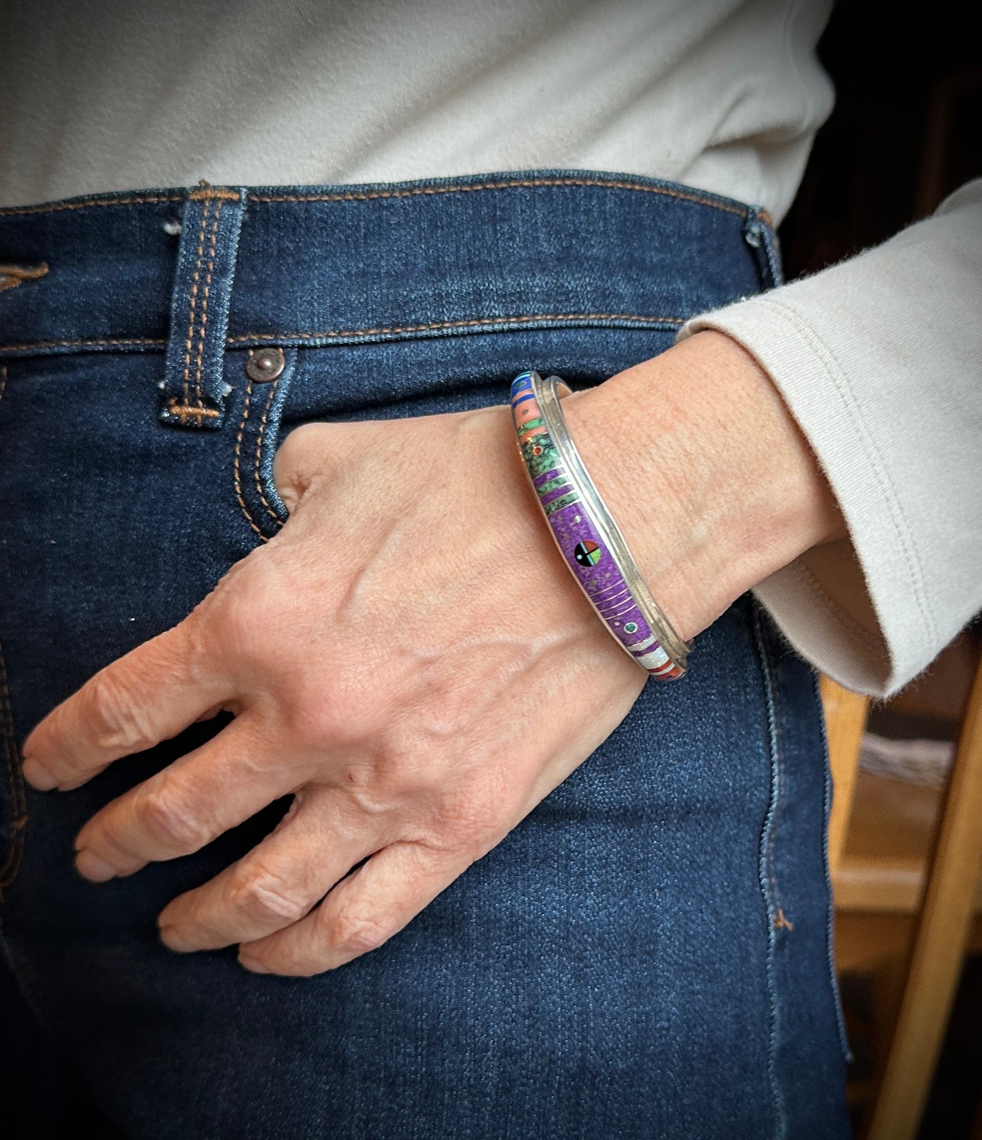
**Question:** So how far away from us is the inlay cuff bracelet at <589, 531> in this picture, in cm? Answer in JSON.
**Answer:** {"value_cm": 19}

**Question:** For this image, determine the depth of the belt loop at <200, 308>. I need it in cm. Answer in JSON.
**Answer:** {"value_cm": 22}

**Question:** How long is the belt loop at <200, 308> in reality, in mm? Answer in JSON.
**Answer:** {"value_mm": 52}

